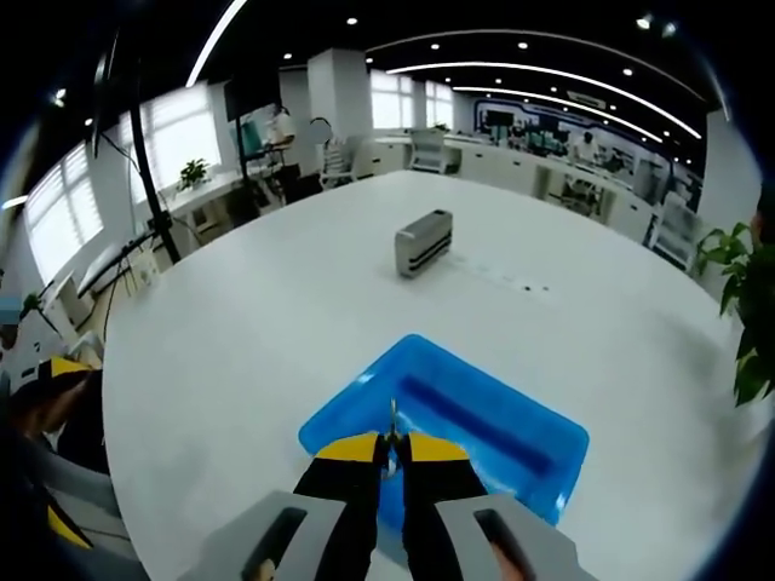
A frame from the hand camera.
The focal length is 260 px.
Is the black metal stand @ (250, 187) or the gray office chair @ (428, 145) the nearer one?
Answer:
The black metal stand
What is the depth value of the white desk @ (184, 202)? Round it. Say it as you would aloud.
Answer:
Fifty-three inches
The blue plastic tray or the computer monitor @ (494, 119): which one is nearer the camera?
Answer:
The blue plastic tray
